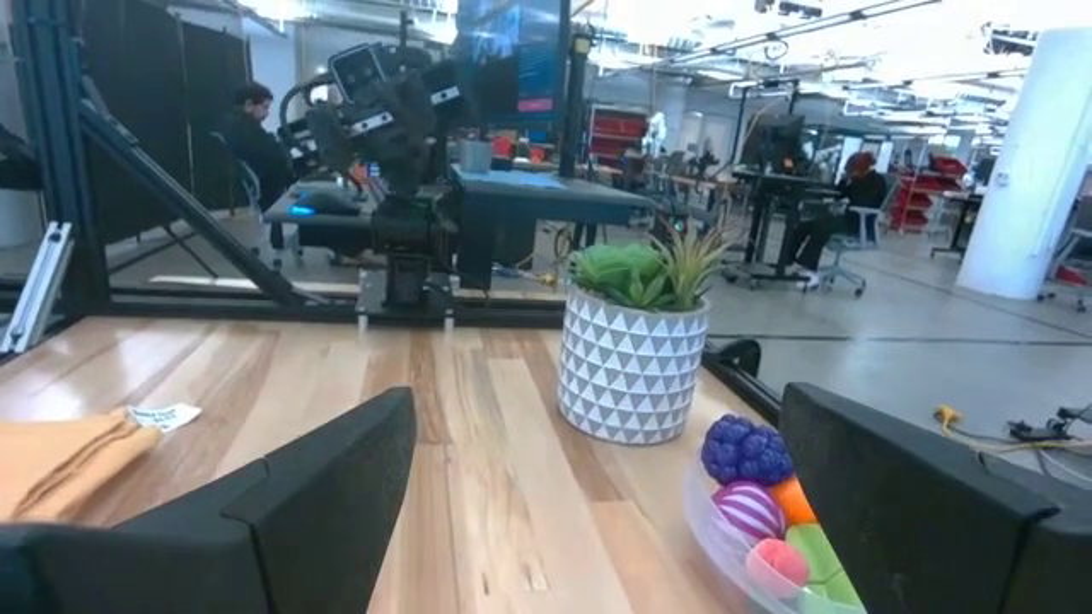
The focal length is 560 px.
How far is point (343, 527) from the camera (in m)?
0.08
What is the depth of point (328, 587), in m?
0.07
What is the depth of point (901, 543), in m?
0.08
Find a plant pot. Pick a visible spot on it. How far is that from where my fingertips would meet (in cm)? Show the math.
Where the fingertips would meet: pixel (602, 406), depth ≈ 10.9 cm
Plant pot: pixel (632, 348), depth ≈ 46.1 cm
Ahead = object depth − fingertip depth = 46.1 − 10.9 = 35.2 cm
Right of the fingertips ≈ 5.9 cm
Down from the fingertips ≈ 1.2 cm
Total distance = √(ahead² + right² + down²) = √(35.2² + 5.9² + 1.2²) = 35.7 cm
